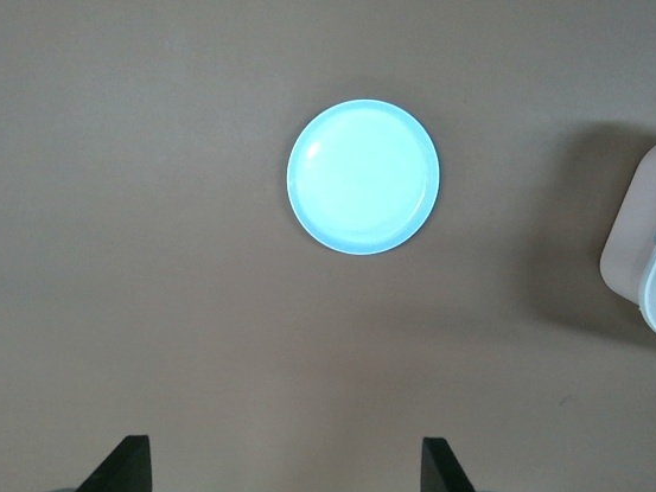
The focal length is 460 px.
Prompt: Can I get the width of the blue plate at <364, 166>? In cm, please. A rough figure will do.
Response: 18cm

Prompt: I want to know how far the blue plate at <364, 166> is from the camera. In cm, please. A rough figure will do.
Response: 57cm

